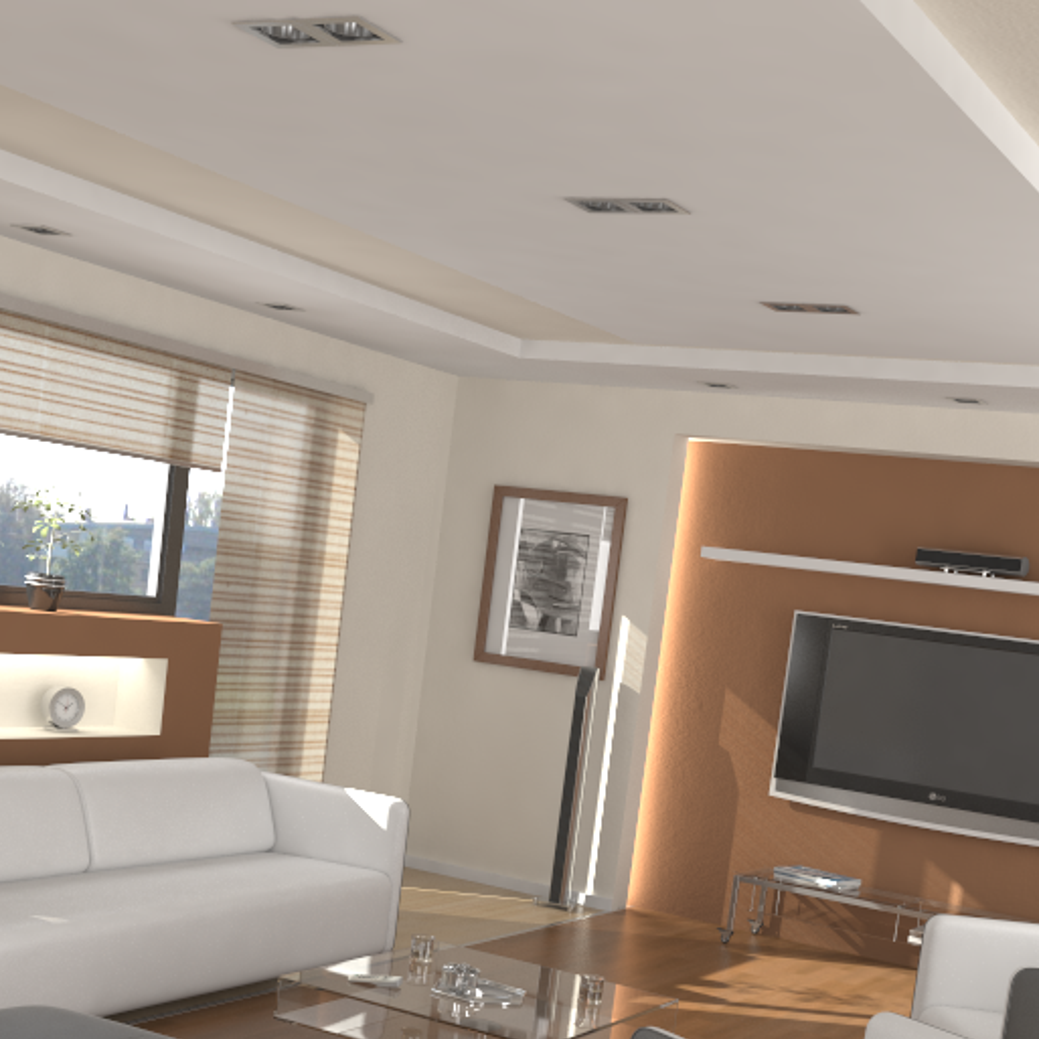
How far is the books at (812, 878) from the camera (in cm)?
823.3
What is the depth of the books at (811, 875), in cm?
823.2
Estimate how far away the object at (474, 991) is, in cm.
539.9
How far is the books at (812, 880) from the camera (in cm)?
823.5
